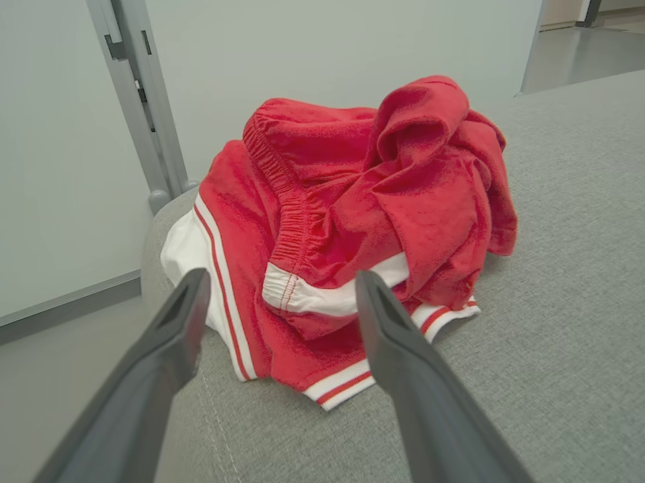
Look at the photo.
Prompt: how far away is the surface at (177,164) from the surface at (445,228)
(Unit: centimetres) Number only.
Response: 60.1

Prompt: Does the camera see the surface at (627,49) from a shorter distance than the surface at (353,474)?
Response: no

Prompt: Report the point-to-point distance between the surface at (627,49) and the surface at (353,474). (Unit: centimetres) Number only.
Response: 340.4

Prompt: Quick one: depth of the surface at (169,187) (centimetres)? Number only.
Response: 67.6

